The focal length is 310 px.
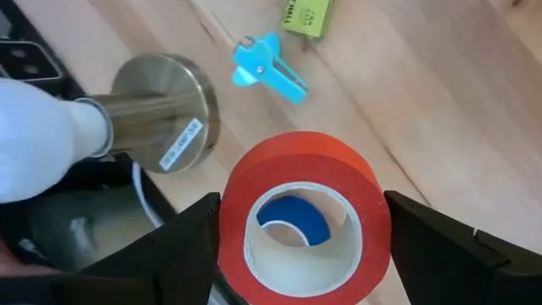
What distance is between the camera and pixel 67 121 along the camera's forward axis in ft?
0.518

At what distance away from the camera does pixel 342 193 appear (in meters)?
0.096

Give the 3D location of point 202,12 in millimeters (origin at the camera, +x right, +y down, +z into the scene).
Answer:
(-51, -104, 234)

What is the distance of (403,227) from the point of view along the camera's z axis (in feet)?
0.289

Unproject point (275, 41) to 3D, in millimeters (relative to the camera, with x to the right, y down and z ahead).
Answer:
(3, -73, 209)

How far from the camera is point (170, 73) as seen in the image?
0.237 meters

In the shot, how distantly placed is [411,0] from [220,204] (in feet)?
0.548

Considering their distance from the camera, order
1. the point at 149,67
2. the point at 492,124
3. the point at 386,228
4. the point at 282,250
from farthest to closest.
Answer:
1. the point at 149,67
2. the point at 492,124
3. the point at 282,250
4. the point at 386,228

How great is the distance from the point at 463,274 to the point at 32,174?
17.5 centimetres

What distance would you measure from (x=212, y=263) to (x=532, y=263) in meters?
0.076

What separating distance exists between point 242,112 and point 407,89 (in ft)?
0.384

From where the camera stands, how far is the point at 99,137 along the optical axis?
0.598 feet

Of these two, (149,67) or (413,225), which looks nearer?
(413,225)

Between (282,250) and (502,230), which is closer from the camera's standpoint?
(282,250)

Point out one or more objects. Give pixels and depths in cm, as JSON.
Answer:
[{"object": "pale core", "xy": [305, 268], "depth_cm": 11.5}, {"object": "yellow-green staple box", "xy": [309, 6], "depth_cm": 19.1}, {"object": "small light-blue staple remover", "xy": [269, 65], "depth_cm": 19.1}]

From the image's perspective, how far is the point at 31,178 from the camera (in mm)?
149

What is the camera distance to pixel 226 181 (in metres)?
0.262

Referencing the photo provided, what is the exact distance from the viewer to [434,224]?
0.077 meters
